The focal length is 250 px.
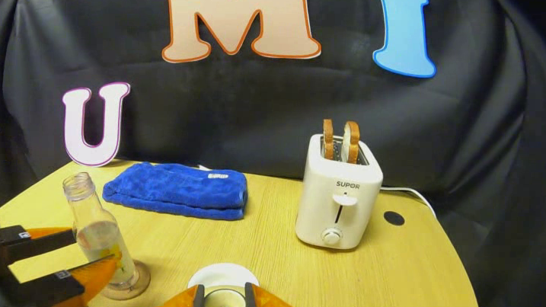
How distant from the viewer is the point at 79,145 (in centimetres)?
64.9

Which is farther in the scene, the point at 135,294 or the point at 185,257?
the point at 185,257

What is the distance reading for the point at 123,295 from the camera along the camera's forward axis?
0.24m

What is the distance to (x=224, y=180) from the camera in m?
0.58

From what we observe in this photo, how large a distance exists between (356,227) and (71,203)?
415mm

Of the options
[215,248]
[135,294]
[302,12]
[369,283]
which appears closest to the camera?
[135,294]

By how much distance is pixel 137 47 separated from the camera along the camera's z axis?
0.59 metres

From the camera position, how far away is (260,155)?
68.0 centimetres

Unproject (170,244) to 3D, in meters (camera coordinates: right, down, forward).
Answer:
(-0.179, 0.184, 0.382)

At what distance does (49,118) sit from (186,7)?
74.3 centimetres

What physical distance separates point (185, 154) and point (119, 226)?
35.5cm

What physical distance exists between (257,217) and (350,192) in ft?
0.74

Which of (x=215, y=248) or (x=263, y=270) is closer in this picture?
(x=263, y=270)

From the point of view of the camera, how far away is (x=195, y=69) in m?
0.60

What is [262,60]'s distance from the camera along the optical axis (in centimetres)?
57.5

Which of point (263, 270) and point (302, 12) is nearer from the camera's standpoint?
point (263, 270)

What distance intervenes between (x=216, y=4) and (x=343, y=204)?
1.929 feet

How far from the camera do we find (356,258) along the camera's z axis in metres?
0.39

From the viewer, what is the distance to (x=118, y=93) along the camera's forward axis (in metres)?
0.65

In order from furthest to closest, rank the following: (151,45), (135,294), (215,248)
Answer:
(151,45)
(215,248)
(135,294)

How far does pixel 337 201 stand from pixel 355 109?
12.58 inches

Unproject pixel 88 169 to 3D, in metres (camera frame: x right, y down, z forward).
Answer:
(-0.597, 0.040, 0.638)

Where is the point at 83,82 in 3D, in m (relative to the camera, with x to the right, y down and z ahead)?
(-0.637, -0.318, 0.641)
